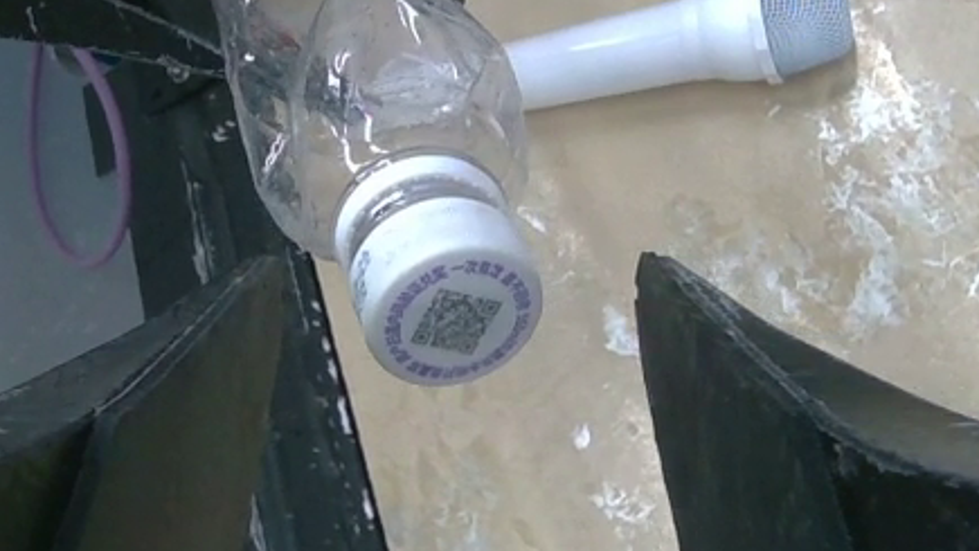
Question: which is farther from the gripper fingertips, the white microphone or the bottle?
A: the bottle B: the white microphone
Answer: B

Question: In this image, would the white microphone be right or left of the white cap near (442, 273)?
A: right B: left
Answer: A

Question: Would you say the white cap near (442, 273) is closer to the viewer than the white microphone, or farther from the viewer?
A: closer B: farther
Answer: A

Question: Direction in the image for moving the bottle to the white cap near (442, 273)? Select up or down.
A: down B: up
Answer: A

